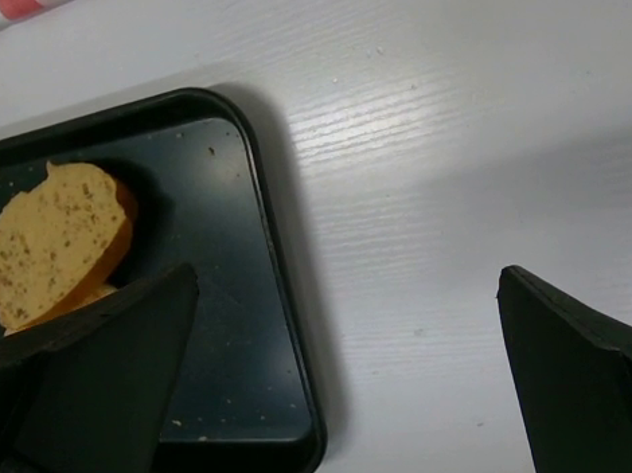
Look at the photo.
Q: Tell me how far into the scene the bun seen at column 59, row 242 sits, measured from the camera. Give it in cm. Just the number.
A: 33.1
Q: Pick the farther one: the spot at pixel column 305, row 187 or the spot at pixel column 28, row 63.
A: spot at pixel column 28, row 63
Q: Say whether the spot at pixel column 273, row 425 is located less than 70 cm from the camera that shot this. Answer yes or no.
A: Yes
